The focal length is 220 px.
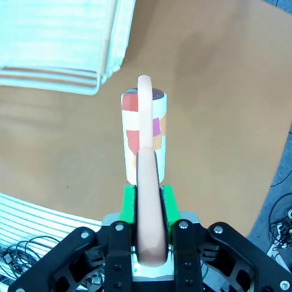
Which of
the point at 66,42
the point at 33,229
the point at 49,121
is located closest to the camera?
the point at 66,42

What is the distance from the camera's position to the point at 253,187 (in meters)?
0.471

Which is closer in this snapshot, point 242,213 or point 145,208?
point 145,208

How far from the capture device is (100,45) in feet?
1.328

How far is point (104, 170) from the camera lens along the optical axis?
476mm

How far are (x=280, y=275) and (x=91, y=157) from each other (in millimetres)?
438

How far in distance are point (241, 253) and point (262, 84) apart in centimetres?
42.4

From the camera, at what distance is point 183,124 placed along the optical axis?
44.4cm

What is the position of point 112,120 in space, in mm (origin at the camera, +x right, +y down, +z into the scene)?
(-69, -52, 449)

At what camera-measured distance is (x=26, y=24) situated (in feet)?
1.313

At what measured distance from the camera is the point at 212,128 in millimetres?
443

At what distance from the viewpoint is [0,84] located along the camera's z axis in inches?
17.15

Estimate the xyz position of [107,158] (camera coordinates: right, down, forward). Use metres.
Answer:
(-0.083, 0.027, 0.469)

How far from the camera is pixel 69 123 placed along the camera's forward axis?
454 mm

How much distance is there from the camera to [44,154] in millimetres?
474

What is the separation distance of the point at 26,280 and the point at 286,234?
6.311 ft

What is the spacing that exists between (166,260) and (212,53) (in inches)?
16.07

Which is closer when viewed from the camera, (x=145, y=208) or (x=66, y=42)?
(x=145, y=208)

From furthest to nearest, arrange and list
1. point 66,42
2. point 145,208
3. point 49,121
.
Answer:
point 49,121, point 66,42, point 145,208

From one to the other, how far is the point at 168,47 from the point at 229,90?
0.489 ft

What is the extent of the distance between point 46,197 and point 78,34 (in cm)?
38.5

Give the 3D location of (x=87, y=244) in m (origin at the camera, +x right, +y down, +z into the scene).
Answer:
(-0.029, 0.047, 0.097)

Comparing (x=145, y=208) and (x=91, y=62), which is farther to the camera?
(x=91, y=62)
